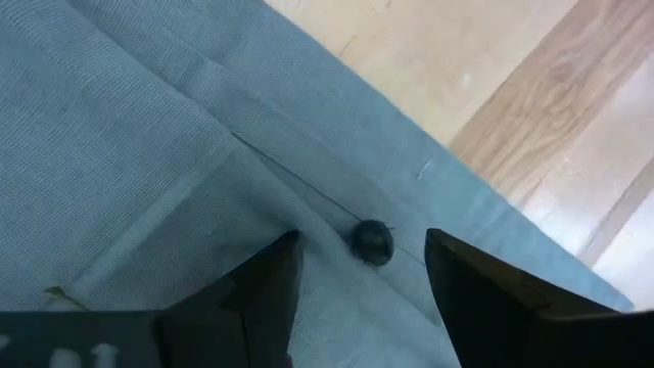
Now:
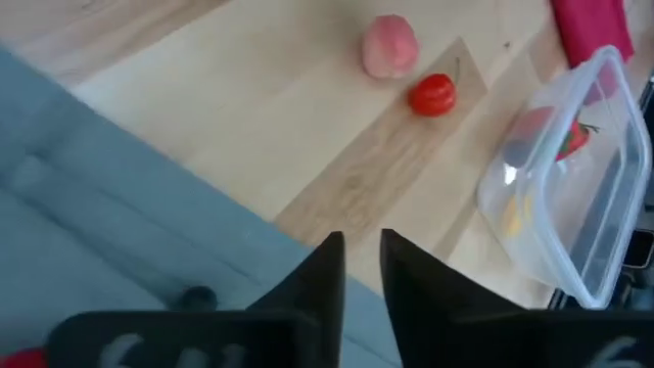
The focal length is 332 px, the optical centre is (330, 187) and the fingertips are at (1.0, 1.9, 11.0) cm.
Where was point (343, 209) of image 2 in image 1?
[547, 107]
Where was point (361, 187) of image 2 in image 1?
[570, 79]
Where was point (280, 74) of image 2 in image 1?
out of view
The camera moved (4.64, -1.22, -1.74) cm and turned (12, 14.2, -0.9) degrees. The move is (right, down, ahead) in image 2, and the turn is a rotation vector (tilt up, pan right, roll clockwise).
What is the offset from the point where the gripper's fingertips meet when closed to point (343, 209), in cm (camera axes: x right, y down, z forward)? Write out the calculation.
In image 1: (547, 107)
Lens distortion: small
Without the rotation = (547, 107) rotated by (-12, -14.2, 0.9) degrees = (441, 186)
Disparity in x = 441 - 343 = 98 px
Pixels from centre = 441 - 330 = 111 px
Depth = (focal length · move right - pixels from centre · move ahead) / disparity = (332 · 4.64 - 111 · (-1.74)) / 98 = (1540.48 - (-193.14)) / 98 = 1733.62 / 98 = 17.7 cm
Right of the camera = (x - centre x) · depth / focal length = (343 - 330) · 17.7 / 332 = 0.7 cm
Down from the camera = (y - centre y) · depth / focal length = (209 - 187) · 17.7 / 332 = 1.2 cm
Offset = (right, down, depth) - fingertips = (0.7, 1.2, 17.7) - (1.0, 1.9, 11.0) = (-0.3, -0.7, 6.7) cm
Would the fingertips close on that exact spot? no
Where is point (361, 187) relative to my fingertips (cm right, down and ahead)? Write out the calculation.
In image 1: (570, 79)
Lens distortion: small
Without the rotation = (570, 79) rotated by (-12, -14.2, 0.9) degrees = (456, 163)
Disparity in x = 456 - 361 = 95 px
Pixels from centre = 456 - 330 = 126 px
Depth = (focal length · move right - pixels from centre · move ahead) / disparity = (332 · 4.64 - 126 · (-1.74)) / 95 = (1540.48 - (-219.24)) / 95 = 1759.72 / 95 = 18.5 cm
Right of the camera = (x - centre x) · depth / focal length = (361 - 330) · 18.5 / 332 = 1.7 cm
Down from the camera = (y - centre y) · depth / focal length = (187 - 187) · 18.5 / 332 = 0.0 cm
Offset = (right, down, depth) - fingertips = (1.7, 0.0, 18.5) - (1.0, 1.9, 11.0) = (0.7, -1.9, 7.5) cm
Would the fingertips close on that exact spot? no
